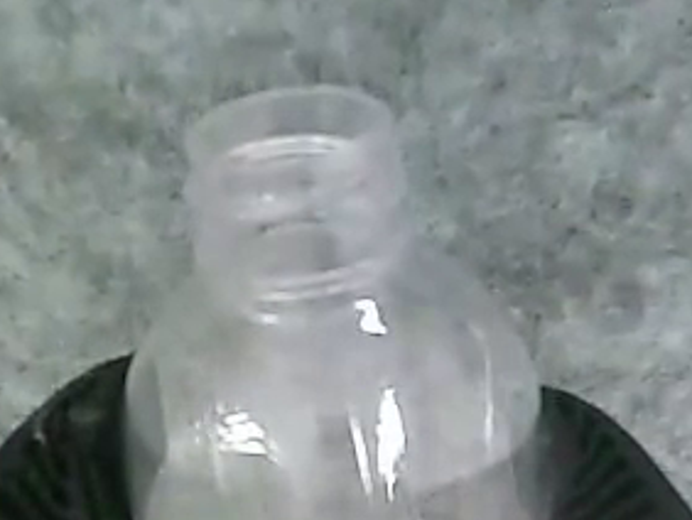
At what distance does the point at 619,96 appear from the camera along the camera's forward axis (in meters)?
0.131

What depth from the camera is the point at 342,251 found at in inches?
4.88

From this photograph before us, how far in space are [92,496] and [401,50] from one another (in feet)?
0.193

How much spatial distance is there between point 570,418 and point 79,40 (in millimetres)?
68

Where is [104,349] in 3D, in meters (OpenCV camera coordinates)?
(-0.029, 0.011, 0.135)

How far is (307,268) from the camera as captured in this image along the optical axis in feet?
0.408

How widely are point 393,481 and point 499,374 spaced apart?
0.018 meters

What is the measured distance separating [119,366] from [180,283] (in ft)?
0.041

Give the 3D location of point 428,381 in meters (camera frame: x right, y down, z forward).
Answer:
(0.009, 0.014, 0.129)

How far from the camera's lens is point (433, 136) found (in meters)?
0.131

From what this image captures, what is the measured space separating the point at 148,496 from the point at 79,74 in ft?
0.157

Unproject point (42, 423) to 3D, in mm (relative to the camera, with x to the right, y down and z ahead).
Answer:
(-31, 17, 116)

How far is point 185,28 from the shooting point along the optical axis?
123 millimetres

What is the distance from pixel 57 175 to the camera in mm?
128

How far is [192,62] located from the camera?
4.90 inches

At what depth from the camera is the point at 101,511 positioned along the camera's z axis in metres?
0.113

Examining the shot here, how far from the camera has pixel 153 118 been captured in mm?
126
